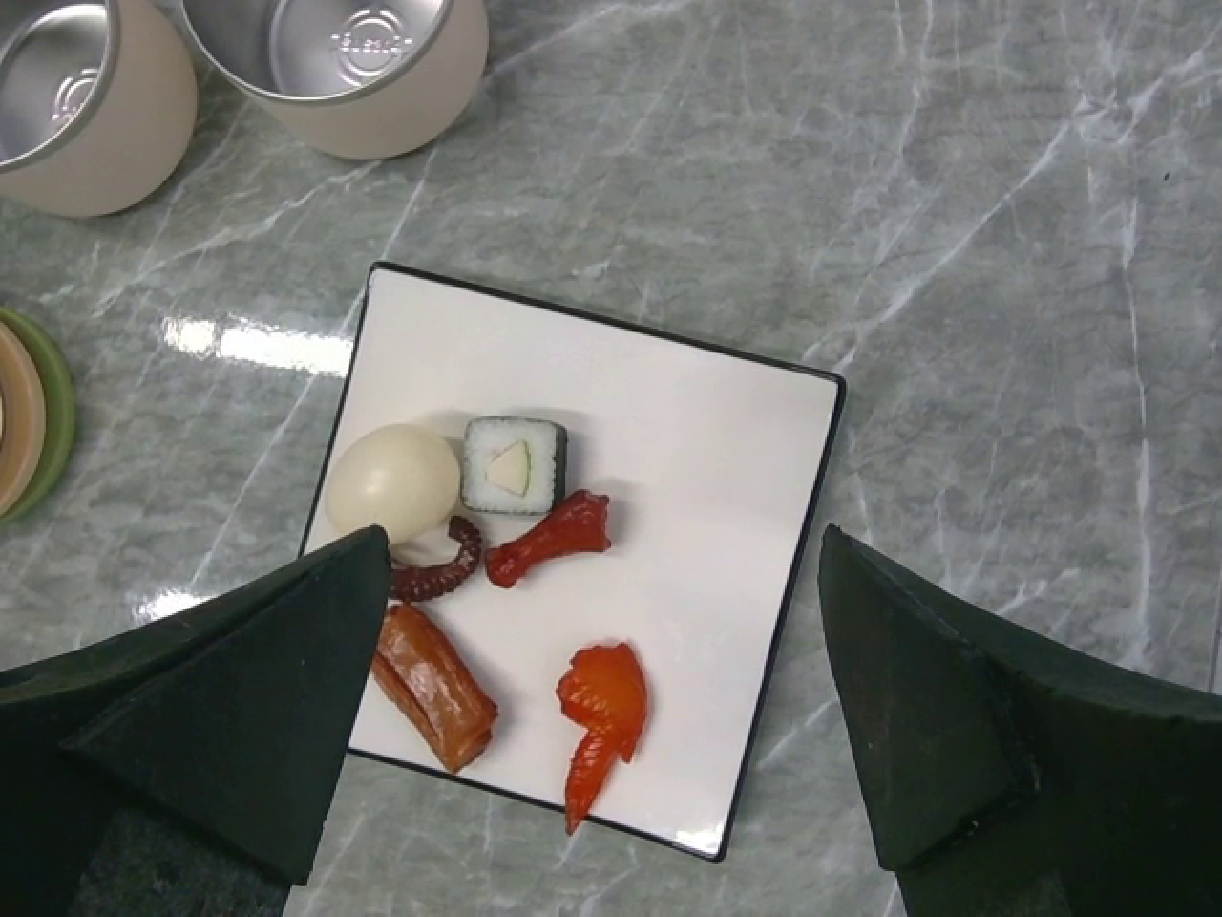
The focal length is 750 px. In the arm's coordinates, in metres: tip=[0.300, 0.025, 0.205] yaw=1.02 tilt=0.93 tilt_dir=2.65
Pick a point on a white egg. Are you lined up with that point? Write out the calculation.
White egg: at (392, 478)
Spot straight below the gripper: (647, 516)
Gap right in the picture ≈ -0.102 m
Gap up in the picture ≈ 0.016 m
Picture right, in the arm's axes = (cos(yaw), sin(yaw)) = (cos(1.02), sin(1.02)) = (0.523, 0.852)
Picture up, in the arm's axes = (-sin(yaw), cos(yaw)) = (-0.852, 0.523)
Move = gap right × picture right + gap up × picture up = -0.102 × (0.523, 0.852) + 0.016 × (-0.852, 0.523) = (-0.067, -0.079) m
Goal = tip + move = (0.300, 0.025) + (-0.067, -0.079) = (0.233, -0.054) m
Distance to move = √((-0.067)² + (-0.079)²) = 0.104 m
Lined up (within 0.02 m)? 0.104 ≥ 0.02, so no
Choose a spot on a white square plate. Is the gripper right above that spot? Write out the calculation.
White square plate: at (726, 478)
Spot straight below the gripper: (647, 516)
Gap right in the picture ≈ 0.034 m
Gap up in the picture ≈ 0.016 m
Picture right, in the arm's axes = (cos(yaw), sin(yaw)) = (cos(1.02), sin(1.02)) = (0.523, 0.852)
Picture up, in the arm's axes = (-sin(yaw), cos(yaw)) = (-0.852, 0.523)
Move = gap right × picture right + gap up × picture up = 0.034 × (0.523, 0.852) + 0.016 × (-0.852, 0.523) = (0.004, 0.037) m
Goal = tip + move = (0.300, 0.025) + (0.004, 0.037) = (0.304, 0.062) m
Distance to move = √(0.004² + 0.037²) = 0.037 m
Lined up (within 0.02 m)? 0.037 ≥ 0.02, so no
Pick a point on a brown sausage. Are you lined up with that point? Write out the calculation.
Brown sausage: at (434, 684)
Spot straight below the gripper: (647, 516)
Gap right in the picture ≈ -0.092 m
Gap up in the picture ≈ -0.073 m
Picture right, in the arm's axes = (cos(yaw), sin(yaw)) = (cos(1.02), sin(1.02)) = (0.523, 0.852)
Picture up, in the arm's axes = (-sin(yaw), cos(yaw)) = (-0.852, 0.523)
Move = gap right × picture right + gap up × picture up = -0.092 × (0.523, 0.852) + (-0.073) × (-0.852, 0.523) = (0.014, -0.117) m
Goal = tip + move = (0.300, 0.025) + (0.014, -0.117) = (0.314, -0.092) m
Distance to move = √(0.014² + (-0.117)²) = 0.118 m
Lined up (within 0.02 m)? 0.118 ≥ 0.02, so no
